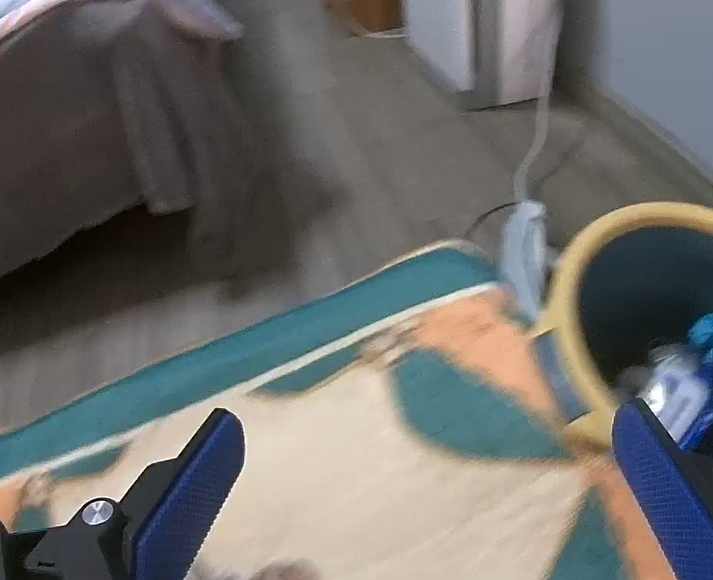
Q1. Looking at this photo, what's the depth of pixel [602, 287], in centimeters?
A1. The camera is 35.9 centimeters from pixel [602, 287].

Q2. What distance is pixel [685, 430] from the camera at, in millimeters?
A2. The depth is 355 millimeters.

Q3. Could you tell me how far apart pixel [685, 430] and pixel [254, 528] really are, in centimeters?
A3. roughly 38.6 centimeters

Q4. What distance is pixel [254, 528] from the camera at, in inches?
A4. It's roughly 10.7 inches from the lens.

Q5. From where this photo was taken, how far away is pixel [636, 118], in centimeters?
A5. Somewhere near 76.7 centimeters.

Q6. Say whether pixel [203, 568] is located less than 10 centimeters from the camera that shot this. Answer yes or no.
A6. no

